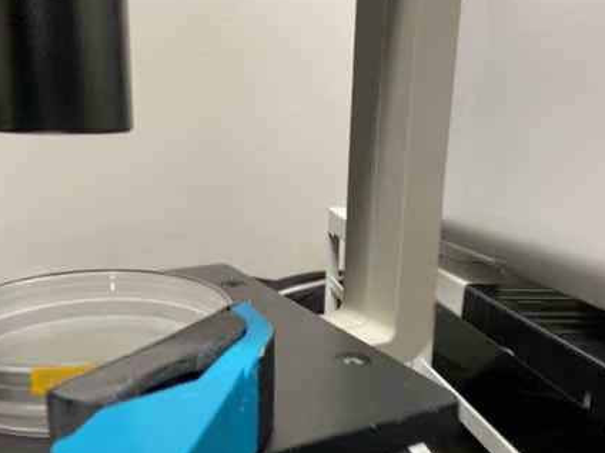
How far away does the spot at (176, 27) sit from the point where this was shot?
a: 183.2 centimeters b: 55.8 centimeters c: 30.8 centimeters d: 101.1 centimeters
d: 101.1 centimeters
In this picture, how far from the camera is the spot at (483, 295)?
a: 43.6 centimeters b: 85.1 centimeters c: 22.3 centimeters d: 11.4 centimeters
a: 43.6 centimeters
In this picture, how far from the camera is the spot at (270, 106)?
a: 50.8 centimeters b: 74.6 centimeters c: 109.5 centimeters d: 34.6 centimeters
c: 109.5 centimeters
How far does the spot at (314, 388) sit from the spot at (90, 227)?
a: 88.8 centimeters b: 41.1 centimeters
a: 88.8 centimeters
Estimate how far the spot at (270, 106) lies from the spot at (483, 295) in the physical scene.
a: 72.6 centimeters b: 41.5 centimeters
a: 72.6 centimeters
